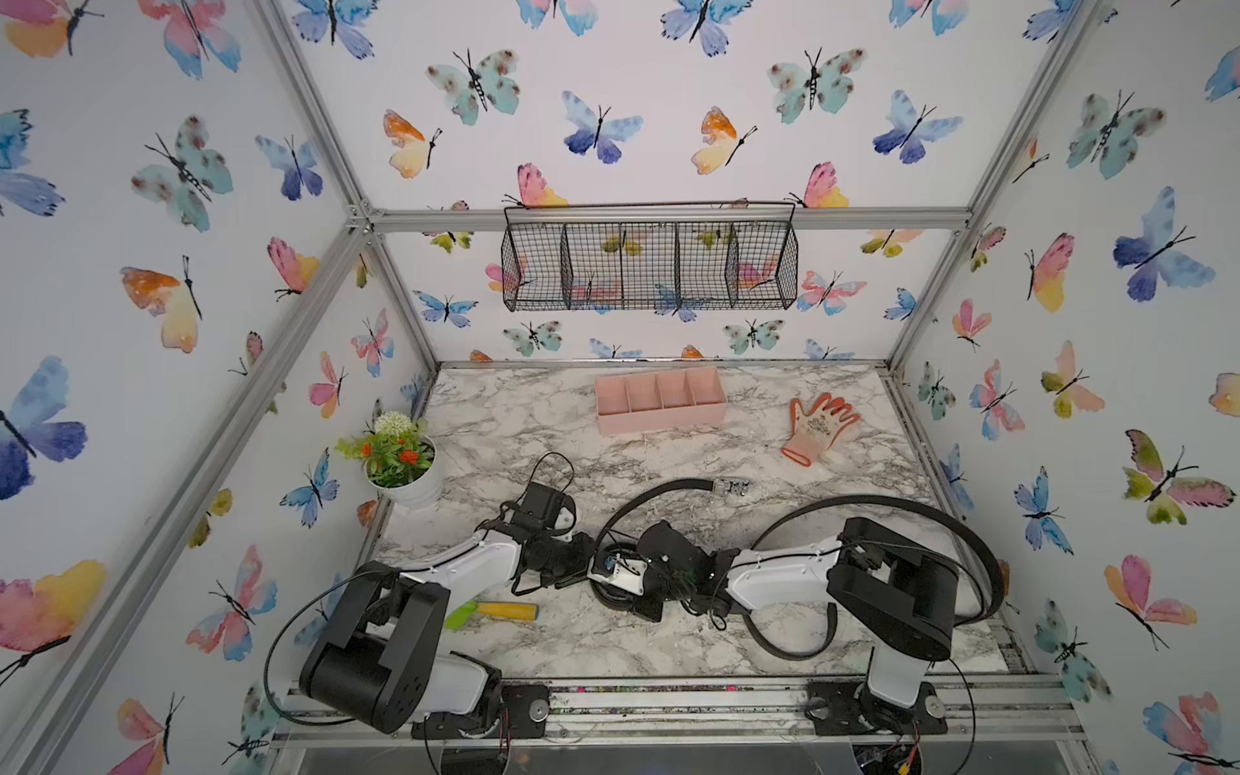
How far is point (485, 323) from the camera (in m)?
1.195
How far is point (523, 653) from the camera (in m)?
0.814
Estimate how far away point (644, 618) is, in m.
0.771
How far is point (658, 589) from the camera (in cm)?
74.7
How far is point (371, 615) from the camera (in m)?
0.485
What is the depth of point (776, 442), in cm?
108.3
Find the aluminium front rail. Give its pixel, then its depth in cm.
(573, 702), 76.5 cm
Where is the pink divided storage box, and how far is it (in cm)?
(667, 398), 116.5 cm
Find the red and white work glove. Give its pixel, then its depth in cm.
(813, 431), 108.9 cm
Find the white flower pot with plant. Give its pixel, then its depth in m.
(398, 452), 0.871 m
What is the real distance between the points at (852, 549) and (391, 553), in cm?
81.4
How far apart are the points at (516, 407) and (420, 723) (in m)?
0.634
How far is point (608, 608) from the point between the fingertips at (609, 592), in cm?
2.7
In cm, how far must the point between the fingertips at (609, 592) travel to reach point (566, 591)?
8.1
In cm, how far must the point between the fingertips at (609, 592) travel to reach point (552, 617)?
10.8
